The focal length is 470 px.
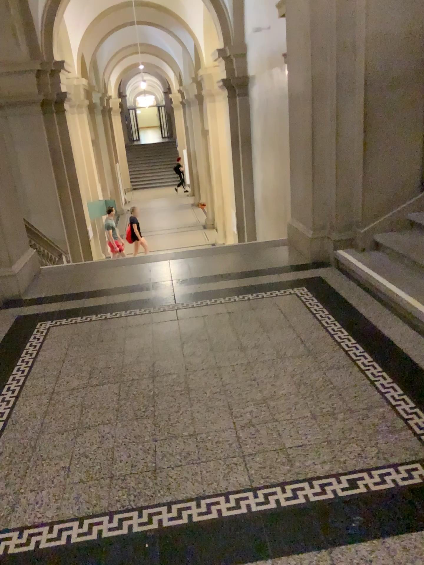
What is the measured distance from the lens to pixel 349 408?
241cm

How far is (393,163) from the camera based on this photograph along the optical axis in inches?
163

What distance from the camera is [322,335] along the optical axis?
318cm

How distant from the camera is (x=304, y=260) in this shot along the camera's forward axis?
15.1ft

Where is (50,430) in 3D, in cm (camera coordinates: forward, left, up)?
(245, 84, -80)

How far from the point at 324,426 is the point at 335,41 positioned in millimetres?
3241

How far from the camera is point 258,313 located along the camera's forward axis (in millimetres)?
3635

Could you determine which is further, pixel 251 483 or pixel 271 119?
pixel 271 119

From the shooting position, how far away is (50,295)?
440 cm

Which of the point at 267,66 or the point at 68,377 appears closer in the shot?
the point at 68,377

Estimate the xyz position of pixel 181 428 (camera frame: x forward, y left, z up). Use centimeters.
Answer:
(238, 15, -77)

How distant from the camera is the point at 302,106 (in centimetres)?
452

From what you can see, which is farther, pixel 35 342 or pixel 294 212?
pixel 294 212

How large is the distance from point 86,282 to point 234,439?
2.85 m

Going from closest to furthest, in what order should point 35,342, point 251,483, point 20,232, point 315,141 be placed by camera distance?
1. point 251,483
2. point 35,342
3. point 315,141
4. point 20,232

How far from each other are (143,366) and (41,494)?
1.09 m

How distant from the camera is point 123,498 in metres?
1.97

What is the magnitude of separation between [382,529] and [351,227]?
3.15 metres

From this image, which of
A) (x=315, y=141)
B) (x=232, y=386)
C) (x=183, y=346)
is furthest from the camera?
(x=315, y=141)

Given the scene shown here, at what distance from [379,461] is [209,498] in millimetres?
753

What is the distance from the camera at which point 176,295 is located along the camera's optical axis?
4.14 metres

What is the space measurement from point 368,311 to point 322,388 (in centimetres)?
109

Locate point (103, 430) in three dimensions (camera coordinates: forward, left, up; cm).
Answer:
(242, 55, -79)
